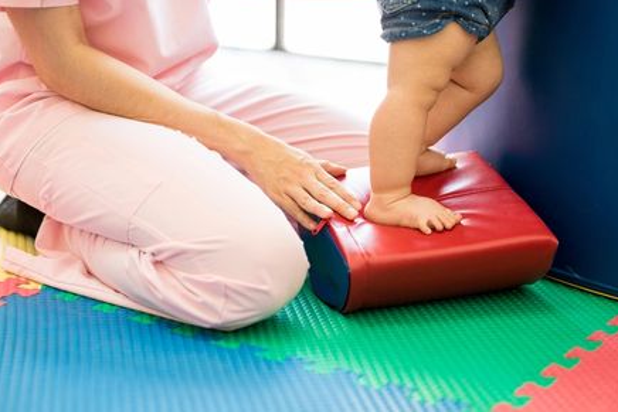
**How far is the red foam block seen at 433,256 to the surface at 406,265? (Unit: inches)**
1.4 inches.

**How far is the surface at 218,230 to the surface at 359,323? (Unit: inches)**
8.3 inches.

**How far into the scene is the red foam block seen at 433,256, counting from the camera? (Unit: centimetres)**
157.9 centimetres.

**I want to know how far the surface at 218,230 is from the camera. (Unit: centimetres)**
153.2 centimetres.

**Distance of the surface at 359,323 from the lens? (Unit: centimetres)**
160.6 centimetres.

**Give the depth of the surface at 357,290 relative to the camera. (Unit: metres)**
1.571 metres.

